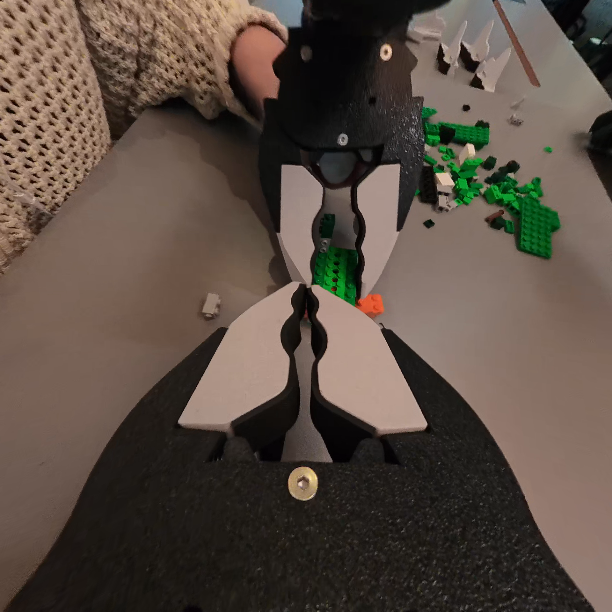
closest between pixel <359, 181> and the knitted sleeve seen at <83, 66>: pixel <359, 181>
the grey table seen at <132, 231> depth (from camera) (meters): 0.216
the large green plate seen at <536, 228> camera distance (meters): 0.270
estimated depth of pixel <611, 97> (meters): 2.255
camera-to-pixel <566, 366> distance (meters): 0.211
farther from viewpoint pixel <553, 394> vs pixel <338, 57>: pixel <553, 394>
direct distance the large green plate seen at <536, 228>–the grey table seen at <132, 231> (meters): 0.392
